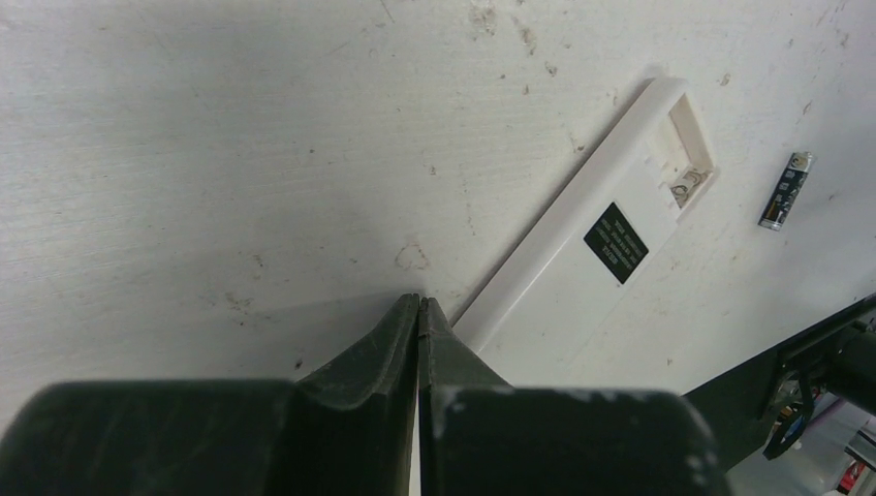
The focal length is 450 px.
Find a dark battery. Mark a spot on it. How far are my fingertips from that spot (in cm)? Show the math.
Where the fingertips would meet: pixel (420, 304), depth: about 14.9 cm
Dark battery: pixel (794, 173), depth: about 23.5 cm
Ahead = object depth - fingertip depth = 23.5 - 14.9 = 8.6 cm
Right of the fingertips: about 19.7 cm
Down from the fingertips: about -6.0 cm
Distance = sqrt(ahead^2 + right^2 + down^2) = sqrt(8.6^2 + 19.7^2 + (-6.0)^2) = 22.3 cm
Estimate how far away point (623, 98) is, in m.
0.162
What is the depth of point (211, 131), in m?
0.104
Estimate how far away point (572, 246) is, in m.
0.153
